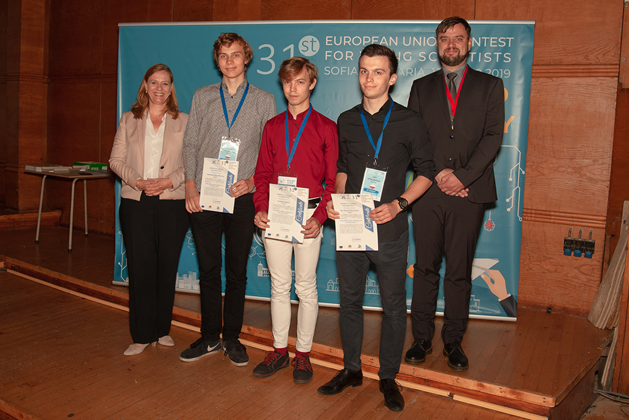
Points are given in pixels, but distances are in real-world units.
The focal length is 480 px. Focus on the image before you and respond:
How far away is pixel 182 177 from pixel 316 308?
3.69 ft

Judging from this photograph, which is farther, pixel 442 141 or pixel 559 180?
pixel 559 180

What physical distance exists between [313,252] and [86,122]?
459 centimetres

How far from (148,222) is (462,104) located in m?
1.95

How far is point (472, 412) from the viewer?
254cm

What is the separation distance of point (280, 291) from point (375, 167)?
35.2 inches

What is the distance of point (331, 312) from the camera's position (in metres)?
3.65

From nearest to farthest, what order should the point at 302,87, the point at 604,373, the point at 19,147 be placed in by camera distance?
the point at 302,87, the point at 604,373, the point at 19,147

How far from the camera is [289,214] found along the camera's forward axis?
2.42 meters

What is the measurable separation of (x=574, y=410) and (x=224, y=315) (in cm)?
212

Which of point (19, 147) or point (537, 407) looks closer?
point (537, 407)

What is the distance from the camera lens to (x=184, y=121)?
2.92m

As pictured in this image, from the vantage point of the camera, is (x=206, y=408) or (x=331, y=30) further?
(x=331, y=30)

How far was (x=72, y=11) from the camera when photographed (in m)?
5.93

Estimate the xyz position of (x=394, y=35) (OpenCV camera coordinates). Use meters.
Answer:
(0.57, -1.25, 3.39)

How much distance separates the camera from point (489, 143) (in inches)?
103

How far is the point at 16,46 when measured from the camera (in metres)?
6.20

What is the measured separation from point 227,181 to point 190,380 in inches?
46.2

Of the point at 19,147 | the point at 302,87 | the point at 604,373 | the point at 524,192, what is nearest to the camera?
the point at 302,87

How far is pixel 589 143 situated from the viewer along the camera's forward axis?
11.6ft

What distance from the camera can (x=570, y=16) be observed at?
139 inches

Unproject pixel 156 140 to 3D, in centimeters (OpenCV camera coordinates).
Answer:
(-96, -42, 289)

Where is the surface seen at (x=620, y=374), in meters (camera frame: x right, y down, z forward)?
(1.96, 1.05, 3.05)
